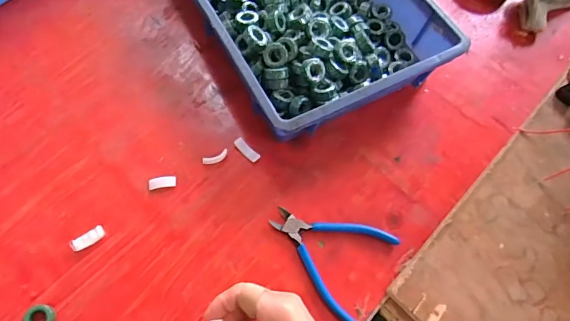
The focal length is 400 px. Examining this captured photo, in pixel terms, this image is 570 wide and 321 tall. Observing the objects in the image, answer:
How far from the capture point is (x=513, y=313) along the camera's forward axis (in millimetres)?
478

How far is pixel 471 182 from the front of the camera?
54.2 cm

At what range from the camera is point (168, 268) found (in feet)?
1.502

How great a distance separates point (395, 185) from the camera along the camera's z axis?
537 millimetres

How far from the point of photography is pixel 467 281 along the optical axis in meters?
0.483

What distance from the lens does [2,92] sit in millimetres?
523

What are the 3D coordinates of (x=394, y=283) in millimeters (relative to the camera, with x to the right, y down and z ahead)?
(124, 141, 478)

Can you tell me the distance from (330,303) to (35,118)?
45.2 centimetres

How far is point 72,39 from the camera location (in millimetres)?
564

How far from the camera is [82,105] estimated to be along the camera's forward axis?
1.735 ft

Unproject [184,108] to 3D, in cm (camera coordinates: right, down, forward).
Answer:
(-14.2, -7.3, 54.1)

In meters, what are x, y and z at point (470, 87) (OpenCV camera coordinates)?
(0.265, -0.107, 0.603)

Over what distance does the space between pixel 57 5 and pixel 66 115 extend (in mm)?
205

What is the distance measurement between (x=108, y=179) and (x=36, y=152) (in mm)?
105

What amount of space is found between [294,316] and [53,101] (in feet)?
1.427

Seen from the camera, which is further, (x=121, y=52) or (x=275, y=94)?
(x=121, y=52)

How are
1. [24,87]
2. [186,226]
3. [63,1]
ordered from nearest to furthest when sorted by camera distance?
[186,226]
[24,87]
[63,1]

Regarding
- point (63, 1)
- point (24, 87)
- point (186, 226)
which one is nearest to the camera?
point (186, 226)

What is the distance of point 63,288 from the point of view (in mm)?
432

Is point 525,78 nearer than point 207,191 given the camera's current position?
No

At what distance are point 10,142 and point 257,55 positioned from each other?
347mm

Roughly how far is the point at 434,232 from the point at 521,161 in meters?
0.155
